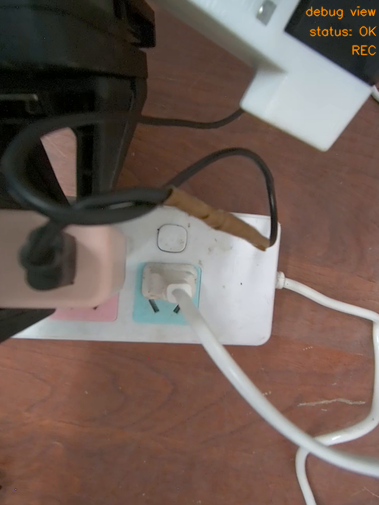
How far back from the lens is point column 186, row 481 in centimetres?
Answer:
17.9
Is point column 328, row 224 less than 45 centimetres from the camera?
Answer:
yep
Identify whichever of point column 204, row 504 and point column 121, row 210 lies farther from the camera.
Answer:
point column 204, row 504
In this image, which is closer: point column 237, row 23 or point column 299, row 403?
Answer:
point column 237, row 23
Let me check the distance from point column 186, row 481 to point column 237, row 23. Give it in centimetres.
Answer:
25.0
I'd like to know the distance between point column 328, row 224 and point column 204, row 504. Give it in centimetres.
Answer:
21.9
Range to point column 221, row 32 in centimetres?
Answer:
8.5
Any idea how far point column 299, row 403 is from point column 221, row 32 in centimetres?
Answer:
22.0
